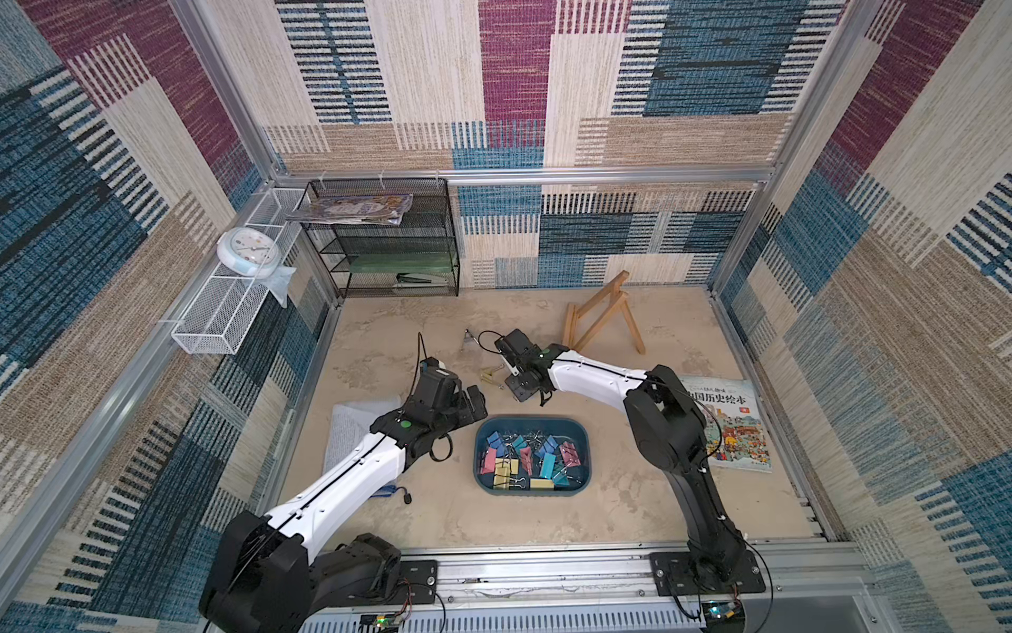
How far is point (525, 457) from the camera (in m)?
0.84
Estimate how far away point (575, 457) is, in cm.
88.3
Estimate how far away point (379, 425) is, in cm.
58.9
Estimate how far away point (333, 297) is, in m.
1.23
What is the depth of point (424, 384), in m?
0.64
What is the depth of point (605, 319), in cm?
92.5
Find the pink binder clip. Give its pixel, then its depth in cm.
(568, 449), 88.2 cm
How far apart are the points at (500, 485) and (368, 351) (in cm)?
51.6
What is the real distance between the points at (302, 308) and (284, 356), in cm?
15.2
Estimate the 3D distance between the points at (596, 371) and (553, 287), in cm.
64.8
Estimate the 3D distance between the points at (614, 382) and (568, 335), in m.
0.45
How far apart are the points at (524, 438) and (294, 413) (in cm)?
59.0
